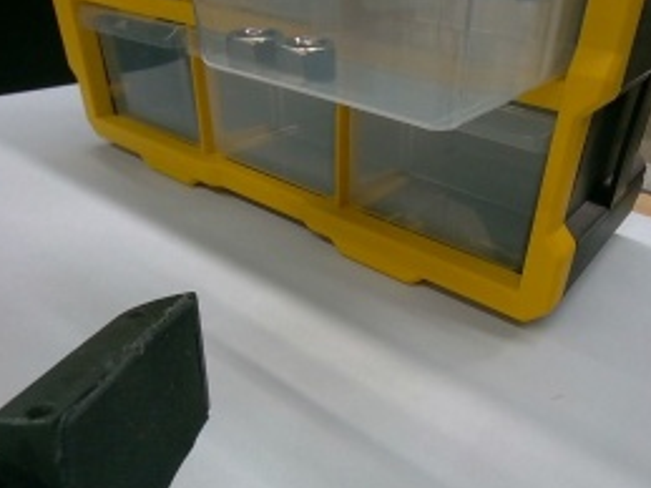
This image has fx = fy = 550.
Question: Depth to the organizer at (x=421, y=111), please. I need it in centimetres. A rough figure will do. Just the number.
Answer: 16

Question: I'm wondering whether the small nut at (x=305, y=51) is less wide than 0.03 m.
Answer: yes

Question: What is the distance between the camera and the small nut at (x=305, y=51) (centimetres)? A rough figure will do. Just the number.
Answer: 18

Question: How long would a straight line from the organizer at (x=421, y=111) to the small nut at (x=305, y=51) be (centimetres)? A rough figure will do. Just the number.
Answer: 5

